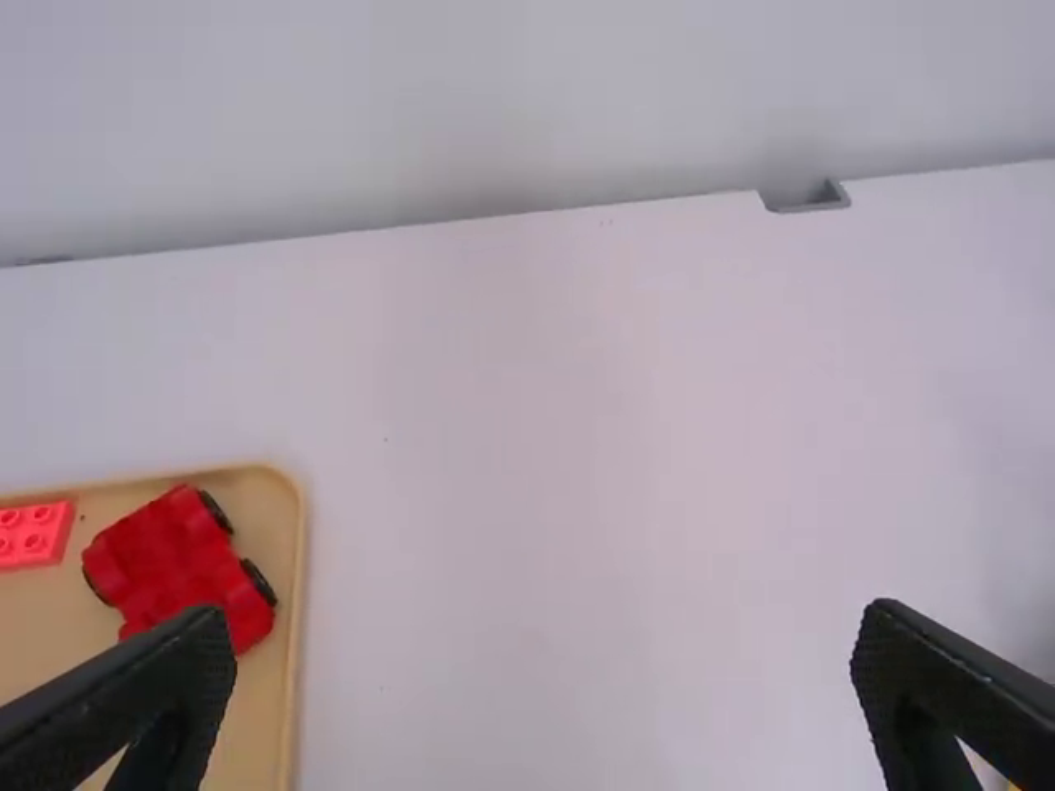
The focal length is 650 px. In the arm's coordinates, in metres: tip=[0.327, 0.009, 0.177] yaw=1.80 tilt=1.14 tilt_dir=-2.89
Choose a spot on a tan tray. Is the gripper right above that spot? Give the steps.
Tan tray: pixel (35, 617)
Spot straight below the gripper: below the image
Gap right in the image: about -0.254 m
Gap up in the image: about 0.083 m
Image right, in the arm's axes = (cos(yaw), sin(yaw)) = (cos(1.80), sin(1.80)) = (-0.227, 0.974)
Image up, in the arm's axes = (-sin(yaw), cos(yaw)) = (-0.974, -0.227)
Move = gap right * image right + gap up * image up = -0.254 * (-0.227, 0.974) + 0.083 * (-0.974, -0.227) = (-0.023, -0.266) m
Target = tip + move = (0.327, 0.009) + (-0.023, -0.266) = (0.304, -0.257) m
Distance to move = sqrt((-0.023)^2 + (-0.266)^2) = 0.267 m
Lined up (within 0.02 m)? 0.267 >= 0.02, so no
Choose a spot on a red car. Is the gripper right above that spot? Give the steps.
Red car: pixel (172, 561)
Spot straight below the gripper: below the image
Gap right in the image: about -0.179 m
Gap up in the image: about 0.098 m
Image right, in the arm's axes = (cos(yaw), sin(yaw)) = (cos(1.80), sin(1.80)) = (-0.227, 0.974)
Image up, in the arm's axes = (-sin(yaw), cos(yaw)) = (-0.974, -0.227)
Move = gap right * image right + gap up * image up = -0.179 * (-0.227, 0.974) + 0.098 * (-0.974, -0.227) = (-0.055, -0.197) m
Target = tip + move = (0.327, 0.009) + (-0.055, -0.197) = (0.272, -0.188) m
Distance to move = sqrt((-0.055)^2 + (-0.197)^2) = 0.205 m
Lined up (within 0.02 m)? 0.205 >= 0.02, so no
